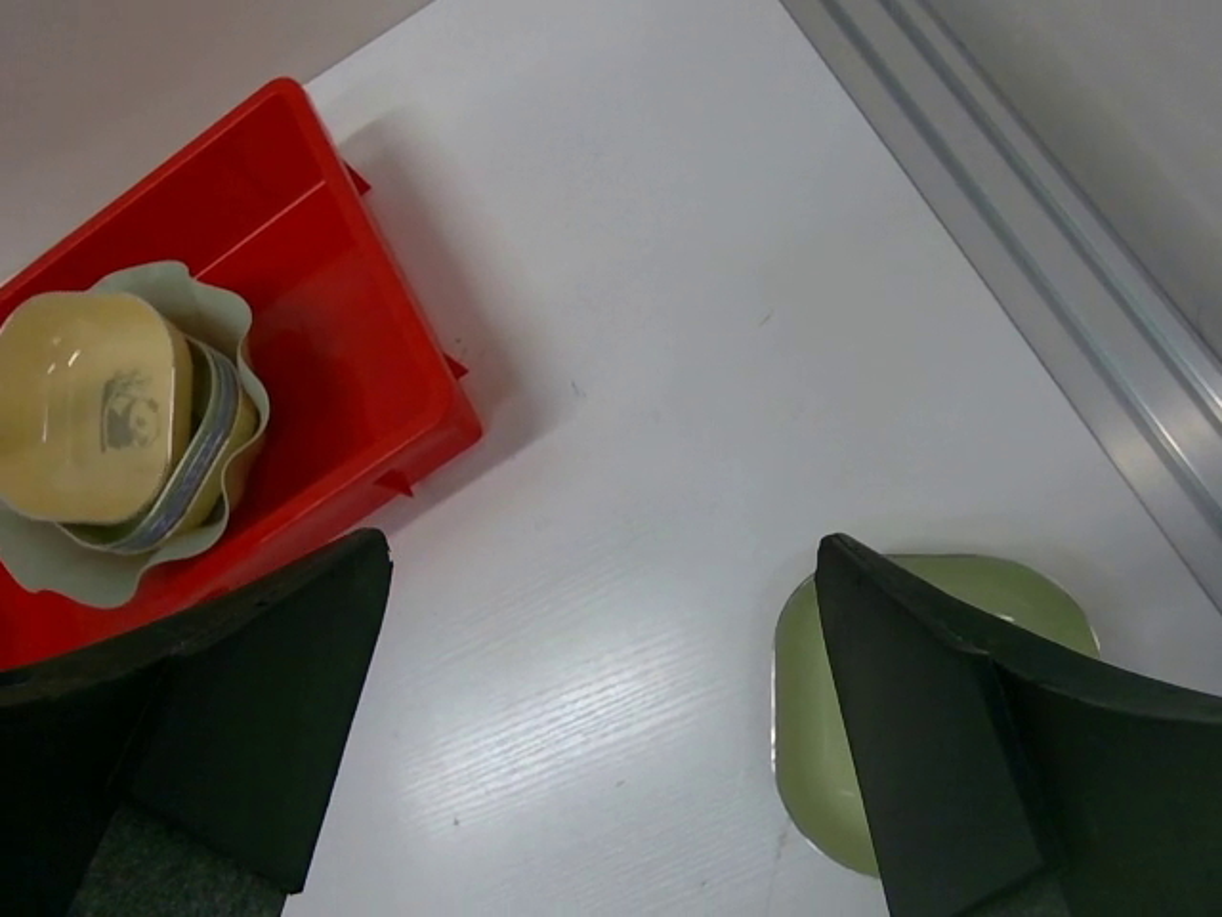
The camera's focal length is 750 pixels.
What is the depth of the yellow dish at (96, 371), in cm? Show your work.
Real size ≈ 14.9 cm
Edge pixels: (95, 295), (95, 522)
Size in the image = 522 - 295 = 227 px
Distance = focal length × real size / size in the image = 750 × 14.9 / 227 = 49.2 cm
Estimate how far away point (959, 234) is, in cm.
42.7
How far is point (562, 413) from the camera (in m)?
0.462
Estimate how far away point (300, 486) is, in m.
0.499
